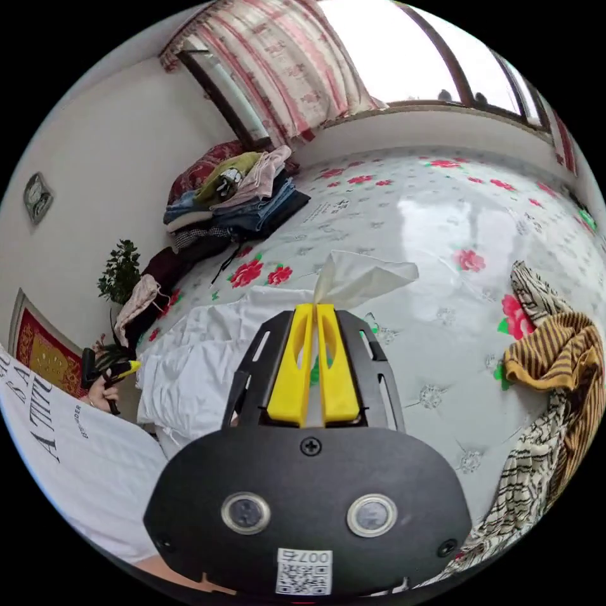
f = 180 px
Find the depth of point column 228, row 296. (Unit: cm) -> Estimated at 74.7 centimeters.
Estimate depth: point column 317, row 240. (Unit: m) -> Roughly 0.741 meters.
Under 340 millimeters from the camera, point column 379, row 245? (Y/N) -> N
